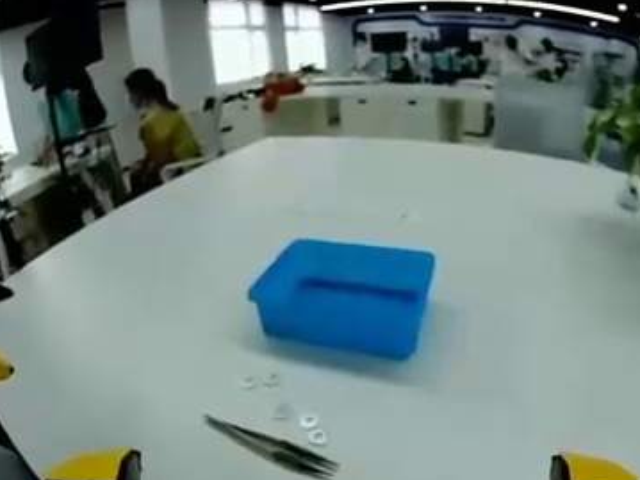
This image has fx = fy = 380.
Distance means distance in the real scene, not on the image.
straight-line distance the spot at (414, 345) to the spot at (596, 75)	3.33 m
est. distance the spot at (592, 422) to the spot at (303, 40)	6.61 m
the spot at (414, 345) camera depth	0.32 m
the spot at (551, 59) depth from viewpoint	4.15 m
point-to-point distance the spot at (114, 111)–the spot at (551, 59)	5.85 m
